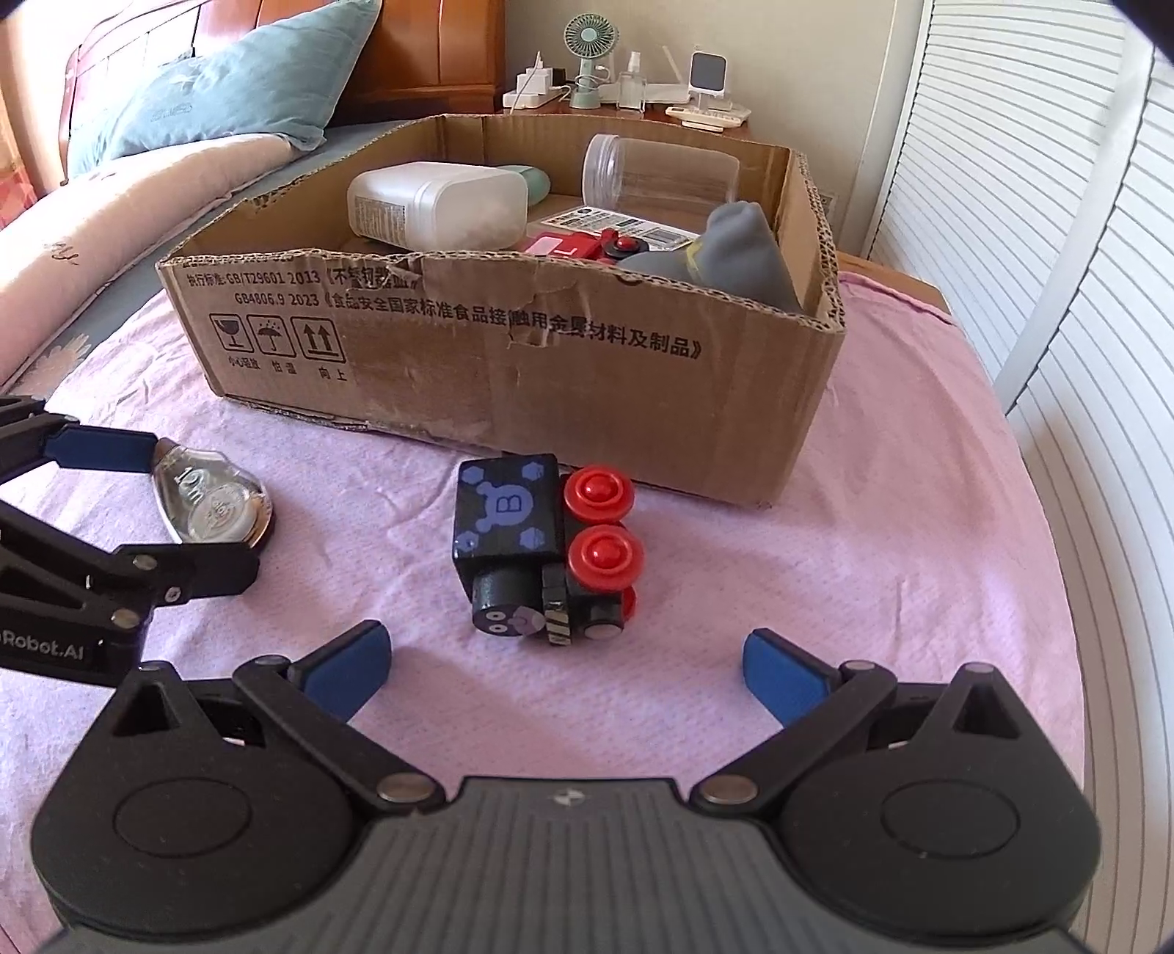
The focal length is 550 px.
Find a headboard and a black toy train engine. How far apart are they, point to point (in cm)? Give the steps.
Headboard: at (434, 54), depth ~ 79.1 cm
Black toy train engine: at (544, 555), depth ~ 14.0 cm
Offset across the image ~ 94.3 cm
Depth offset = 79.1 - 14.0 = 65.1 cm
Straight-line distance = sqrt(offset across the image**2 + depth offset**2) = sqrt(94.3**2 + 65.1**2) = 114.6 cm
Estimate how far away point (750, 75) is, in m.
0.86
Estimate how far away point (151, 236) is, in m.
0.53
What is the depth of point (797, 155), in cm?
25.8
